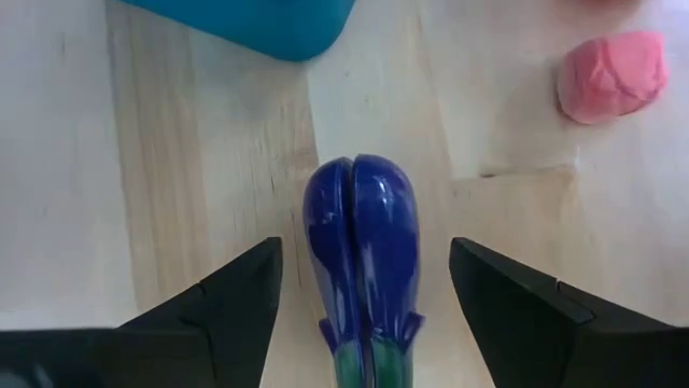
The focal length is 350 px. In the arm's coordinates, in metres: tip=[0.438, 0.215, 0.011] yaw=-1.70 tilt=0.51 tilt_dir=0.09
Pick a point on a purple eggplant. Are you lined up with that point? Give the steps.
Purple eggplant: pixel (361, 253)
Going straight down, the gripper lands at: (375, 253)
Offset right in the image ≈ -0.004 m
Offset up in the image ≈ 0.000 m
Image right, in the arm's axes = (cos(yaw), sin(yaw)) = (cos(-1.70), sin(-1.70)) = (-0.129, -0.992)
Image up, in the arm's axes = (-sin(yaw), cos(yaw)) = (0.992, -0.129)
Move = offset right × image right + offset up × image up = -0.004 × (-0.129, -0.992) + 0.000 × (0.992, -0.129) = (0.001, 0.004) m
Target = tip + move = (0.438, 0.215) + (0.001, 0.004) = (0.439, 0.219) m
Length of the move = √(0.001² + 0.004²) = 0.004 m
Lined up (within 0.02 m)? 0.004 < 0.02, so yes
